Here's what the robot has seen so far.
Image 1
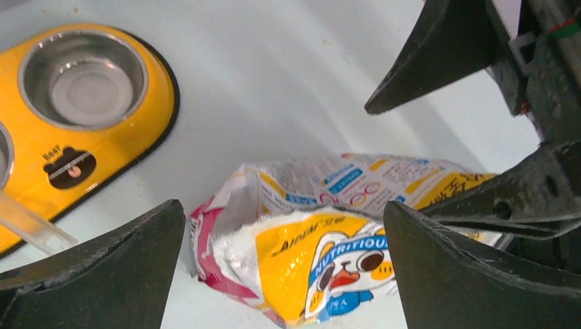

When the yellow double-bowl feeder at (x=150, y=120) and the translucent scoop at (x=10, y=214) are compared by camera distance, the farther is the yellow double-bowl feeder.
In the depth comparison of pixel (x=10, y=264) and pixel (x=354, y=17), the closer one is pixel (x=10, y=264).
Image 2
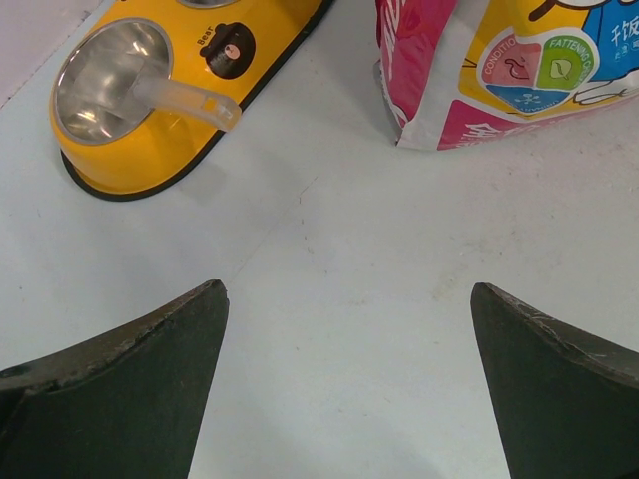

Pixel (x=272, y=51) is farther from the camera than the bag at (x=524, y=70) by 212 mm.
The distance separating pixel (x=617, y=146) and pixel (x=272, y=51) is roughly 311 mm.
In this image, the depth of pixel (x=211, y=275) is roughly 387 mm.
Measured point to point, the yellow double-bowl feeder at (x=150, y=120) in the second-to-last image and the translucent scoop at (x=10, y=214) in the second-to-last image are 178 mm apart.
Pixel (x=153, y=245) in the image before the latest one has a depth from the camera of 117 mm.
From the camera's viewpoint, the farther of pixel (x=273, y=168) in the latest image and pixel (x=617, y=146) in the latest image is pixel (x=273, y=168) in the latest image.
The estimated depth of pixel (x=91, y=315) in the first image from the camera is 79 mm.
